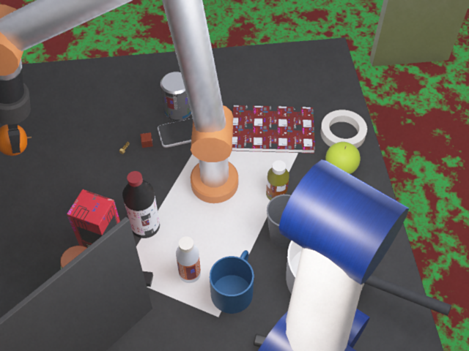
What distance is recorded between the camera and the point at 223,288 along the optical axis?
4.476ft

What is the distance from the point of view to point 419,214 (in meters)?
2.462

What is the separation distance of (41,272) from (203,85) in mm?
561

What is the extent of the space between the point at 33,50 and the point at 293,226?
8.368 ft

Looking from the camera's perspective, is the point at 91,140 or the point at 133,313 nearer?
the point at 133,313

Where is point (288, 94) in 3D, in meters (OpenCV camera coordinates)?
(0.143, -0.215, 1.692)

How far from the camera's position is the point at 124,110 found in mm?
1661

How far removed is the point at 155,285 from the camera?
1.373 meters

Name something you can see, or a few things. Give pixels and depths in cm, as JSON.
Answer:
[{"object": "block", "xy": [146, 140], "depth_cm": 157.1}, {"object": "bottle", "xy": [187, 260], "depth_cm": 129.6}]

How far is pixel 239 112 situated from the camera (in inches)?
64.47

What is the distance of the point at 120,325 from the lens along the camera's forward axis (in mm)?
1172

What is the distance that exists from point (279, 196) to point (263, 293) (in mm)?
211

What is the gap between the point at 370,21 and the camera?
309.6cm

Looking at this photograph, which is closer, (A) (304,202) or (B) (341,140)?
(A) (304,202)

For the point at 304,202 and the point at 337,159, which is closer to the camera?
the point at 304,202

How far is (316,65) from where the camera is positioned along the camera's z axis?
1.754 metres

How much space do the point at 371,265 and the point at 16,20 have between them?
2.443 feet

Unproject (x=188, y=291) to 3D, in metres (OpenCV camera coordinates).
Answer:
(-0.098, 0.249, 1.365)
